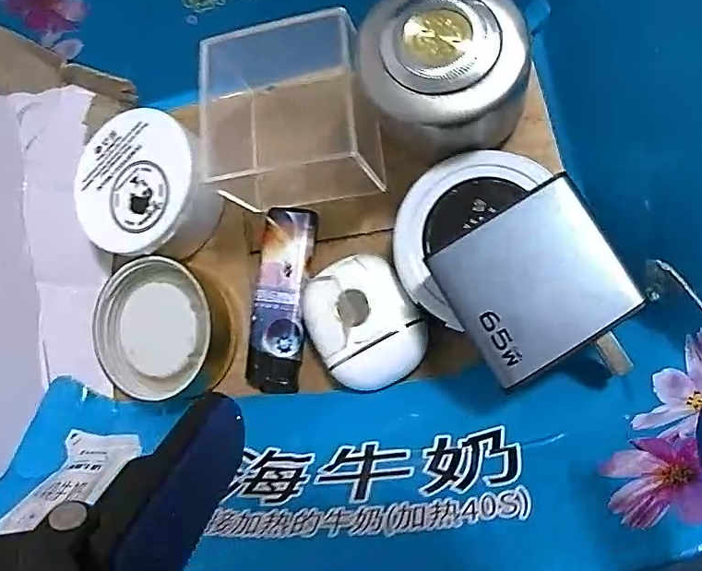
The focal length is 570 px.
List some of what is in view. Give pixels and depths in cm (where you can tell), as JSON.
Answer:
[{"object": "blue milk box", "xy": [426, 479], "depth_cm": 18.0}, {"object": "white jar", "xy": [141, 181], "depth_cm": 24.0}, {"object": "black tube", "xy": [283, 295], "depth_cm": 25.3}, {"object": "clear plastic cube", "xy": [288, 107]}, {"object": "white earbud case", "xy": [362, 318], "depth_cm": 23.0}, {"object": "silver tin", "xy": [445, 61], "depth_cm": 19.5}]

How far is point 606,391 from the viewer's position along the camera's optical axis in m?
0.187

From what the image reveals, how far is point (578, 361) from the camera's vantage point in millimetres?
204

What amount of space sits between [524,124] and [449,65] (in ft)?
0.199

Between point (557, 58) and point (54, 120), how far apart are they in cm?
25.7

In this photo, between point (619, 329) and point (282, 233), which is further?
point (282, 233)

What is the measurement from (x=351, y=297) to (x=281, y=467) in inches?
2.92

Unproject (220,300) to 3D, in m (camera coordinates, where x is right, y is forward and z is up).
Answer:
(-0.060, 0.255, -0.007)

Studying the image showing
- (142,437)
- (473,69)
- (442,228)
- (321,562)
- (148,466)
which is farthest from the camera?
(142,437)

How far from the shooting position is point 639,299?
0.545ft

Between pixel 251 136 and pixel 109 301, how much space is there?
0.332 ft

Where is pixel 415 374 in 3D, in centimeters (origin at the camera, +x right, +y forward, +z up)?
(2.7, 23.8, -3.8)

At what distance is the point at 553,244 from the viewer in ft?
0.572

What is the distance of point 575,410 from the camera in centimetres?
18.5

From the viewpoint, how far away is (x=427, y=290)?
21.7 cm

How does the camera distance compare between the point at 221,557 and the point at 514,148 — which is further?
the point at 514,148

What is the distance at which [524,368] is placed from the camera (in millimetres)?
174

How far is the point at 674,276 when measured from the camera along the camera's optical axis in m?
0.180
